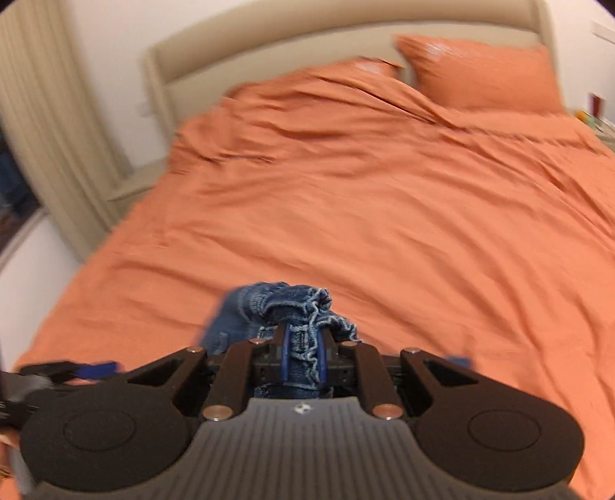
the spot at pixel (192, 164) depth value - 1038 millimeters
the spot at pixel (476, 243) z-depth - 455 millimeters
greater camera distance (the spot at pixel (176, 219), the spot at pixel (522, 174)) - The spot at pixel (176, 219)
